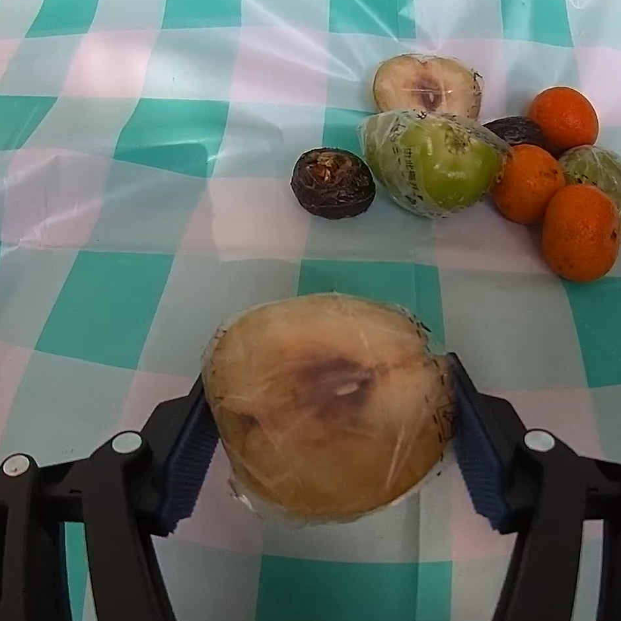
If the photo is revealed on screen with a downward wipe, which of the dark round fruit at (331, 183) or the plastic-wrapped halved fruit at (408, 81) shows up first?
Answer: The plastic-wrapped halved fruit
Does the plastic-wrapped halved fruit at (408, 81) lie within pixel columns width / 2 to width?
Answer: Yes
